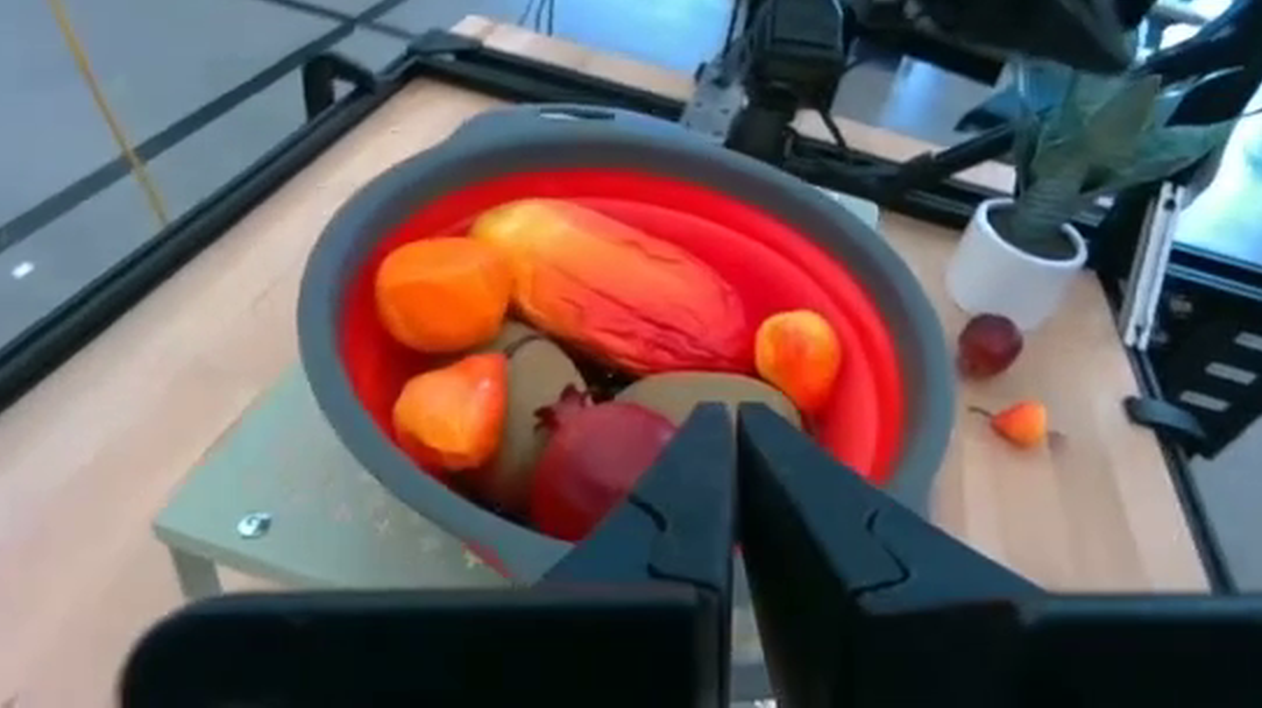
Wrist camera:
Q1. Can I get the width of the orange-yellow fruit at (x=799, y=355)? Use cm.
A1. around 3 cm

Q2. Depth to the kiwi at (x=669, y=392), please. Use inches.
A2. around 10 in

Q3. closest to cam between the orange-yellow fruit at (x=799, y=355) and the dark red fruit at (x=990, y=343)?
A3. the orange-yellow fruit

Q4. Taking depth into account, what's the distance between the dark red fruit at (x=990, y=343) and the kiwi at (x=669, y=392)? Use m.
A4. around 0.41 m

